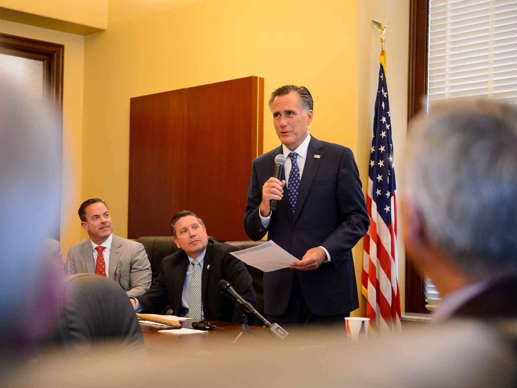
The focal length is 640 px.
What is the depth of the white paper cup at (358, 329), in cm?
245.5
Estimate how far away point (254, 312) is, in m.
2.535
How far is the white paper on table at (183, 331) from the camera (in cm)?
302.7
